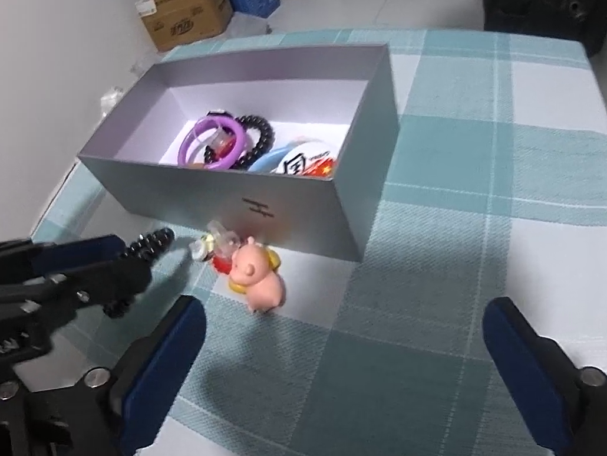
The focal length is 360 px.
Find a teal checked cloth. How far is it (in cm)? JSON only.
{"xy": [352, 420], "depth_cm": 13.1}
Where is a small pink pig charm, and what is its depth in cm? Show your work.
Position in the image: (250, 271)
Endpoints: (239, 246), (269, 309)
Apparent size = sqrt((269 - 239)**2 + (309 - 246)**2) = 70 px
True size ~ 3.3 cm
Distance = focal length * true size / apparent size = 360 * 3.3 / 70 = 17.0 cm
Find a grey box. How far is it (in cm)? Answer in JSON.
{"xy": [336, 89], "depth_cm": 21.5}
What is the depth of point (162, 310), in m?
0.179
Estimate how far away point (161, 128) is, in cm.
25.4
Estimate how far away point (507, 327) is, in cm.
8.8
